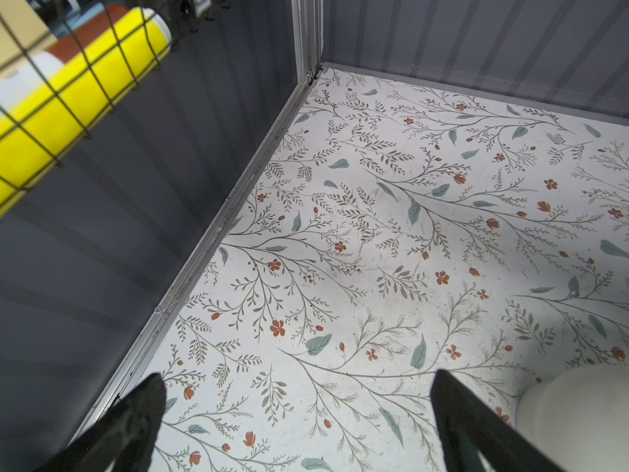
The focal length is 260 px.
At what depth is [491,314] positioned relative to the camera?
0.323 meters

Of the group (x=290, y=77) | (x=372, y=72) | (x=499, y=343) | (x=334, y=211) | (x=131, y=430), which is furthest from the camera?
(x=372, y=72)

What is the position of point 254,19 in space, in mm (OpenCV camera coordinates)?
(-83, -275, 353)

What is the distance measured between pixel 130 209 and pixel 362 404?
0.314 m

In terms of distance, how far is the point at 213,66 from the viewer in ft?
1.020

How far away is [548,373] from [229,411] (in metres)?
0.338

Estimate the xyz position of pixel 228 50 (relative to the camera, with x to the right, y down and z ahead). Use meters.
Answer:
(-0.109, -0.220, 0.326)

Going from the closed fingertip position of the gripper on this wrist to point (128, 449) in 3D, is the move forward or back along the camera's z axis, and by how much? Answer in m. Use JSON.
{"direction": "back", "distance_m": 0.022}

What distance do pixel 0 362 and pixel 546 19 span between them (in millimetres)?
723

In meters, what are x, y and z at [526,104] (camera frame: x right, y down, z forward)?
(0.353, -0.207, 0.475)

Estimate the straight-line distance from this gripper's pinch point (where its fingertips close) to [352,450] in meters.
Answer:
0.231

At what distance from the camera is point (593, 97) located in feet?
1.478

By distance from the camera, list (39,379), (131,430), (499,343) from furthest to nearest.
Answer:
(499,343) > (39,379) > (131,430)

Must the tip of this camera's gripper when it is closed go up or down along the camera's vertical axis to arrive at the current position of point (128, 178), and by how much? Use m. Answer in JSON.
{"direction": "up", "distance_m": 0.105}

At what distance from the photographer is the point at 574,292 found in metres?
0.333

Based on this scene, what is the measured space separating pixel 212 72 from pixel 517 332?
0.453 metres

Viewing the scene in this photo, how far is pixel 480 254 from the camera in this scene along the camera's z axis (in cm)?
35.7

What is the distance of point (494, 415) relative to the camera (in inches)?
3.02

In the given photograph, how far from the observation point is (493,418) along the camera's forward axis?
0.075 meters

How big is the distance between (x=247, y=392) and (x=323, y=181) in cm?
28.6

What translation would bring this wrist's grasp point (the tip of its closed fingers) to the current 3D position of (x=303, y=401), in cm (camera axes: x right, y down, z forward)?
(-0.5, 11.6, 18.9)

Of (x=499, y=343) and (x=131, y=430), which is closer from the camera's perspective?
(x=131, y=430)

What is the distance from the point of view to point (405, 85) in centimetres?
51.1

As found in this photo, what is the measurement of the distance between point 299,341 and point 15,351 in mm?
264

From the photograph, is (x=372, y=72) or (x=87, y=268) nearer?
(x=87, y=268)

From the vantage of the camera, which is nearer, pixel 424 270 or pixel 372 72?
pixel 424 270

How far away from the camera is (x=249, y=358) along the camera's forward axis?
0.303 metres
